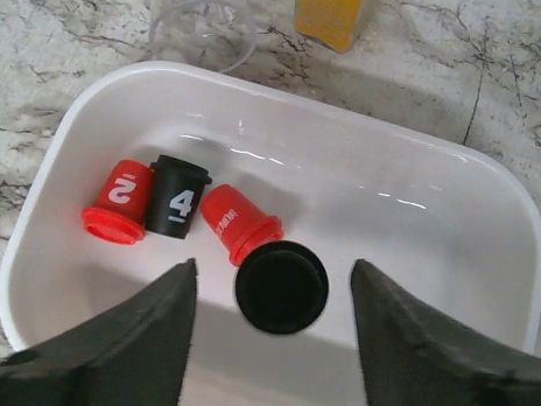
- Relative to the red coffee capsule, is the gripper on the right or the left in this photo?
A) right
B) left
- A
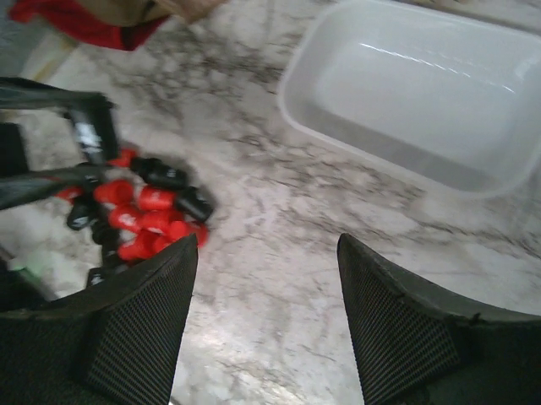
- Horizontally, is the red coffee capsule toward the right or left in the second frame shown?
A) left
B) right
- A
